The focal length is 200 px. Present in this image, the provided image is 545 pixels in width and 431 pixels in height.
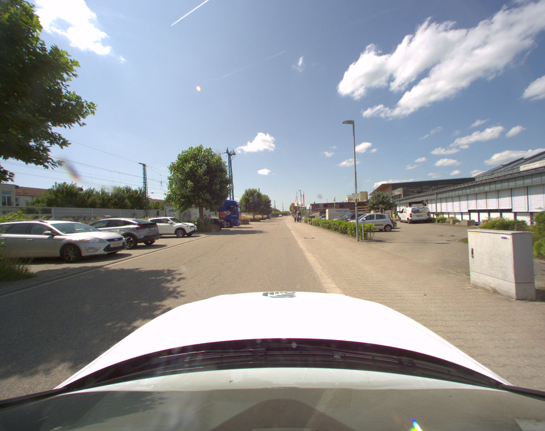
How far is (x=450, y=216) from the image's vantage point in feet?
62.4

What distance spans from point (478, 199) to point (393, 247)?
13191mm

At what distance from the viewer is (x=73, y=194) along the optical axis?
32394 millimetres

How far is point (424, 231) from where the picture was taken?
48.5 feet

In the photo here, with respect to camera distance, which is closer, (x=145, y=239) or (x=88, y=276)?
(x=88, y=276)

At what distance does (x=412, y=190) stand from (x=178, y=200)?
49840 millimetres

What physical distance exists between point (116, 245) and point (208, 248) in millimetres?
3617

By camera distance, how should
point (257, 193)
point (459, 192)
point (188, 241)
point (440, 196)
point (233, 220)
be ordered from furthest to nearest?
point (257, 193) → point (233, 220) → point (440, 196) → point (459, 192) → point (188, 241)

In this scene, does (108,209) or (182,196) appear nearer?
(182,196)

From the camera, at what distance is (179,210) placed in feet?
79.7

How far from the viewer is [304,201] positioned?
58.8 metres

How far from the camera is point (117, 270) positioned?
6.13m

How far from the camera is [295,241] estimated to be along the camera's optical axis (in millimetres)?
12210

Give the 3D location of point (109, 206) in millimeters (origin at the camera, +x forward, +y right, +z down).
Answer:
(37108, -30460, -1454)

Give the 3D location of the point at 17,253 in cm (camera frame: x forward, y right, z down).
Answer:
(532, -675, 100)

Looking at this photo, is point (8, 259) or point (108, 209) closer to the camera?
point (8, 259)

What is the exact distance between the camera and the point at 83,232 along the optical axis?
779 cm

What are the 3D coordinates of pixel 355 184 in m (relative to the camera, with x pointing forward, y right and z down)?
(11.03, 4.27, -1.61)

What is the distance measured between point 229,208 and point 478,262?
25.8 meters

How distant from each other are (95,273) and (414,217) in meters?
26.1

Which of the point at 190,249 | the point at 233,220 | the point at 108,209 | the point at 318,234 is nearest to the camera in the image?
the point at 190,249

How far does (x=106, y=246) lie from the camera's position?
296 inches

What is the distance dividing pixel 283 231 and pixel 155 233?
11.6 metres
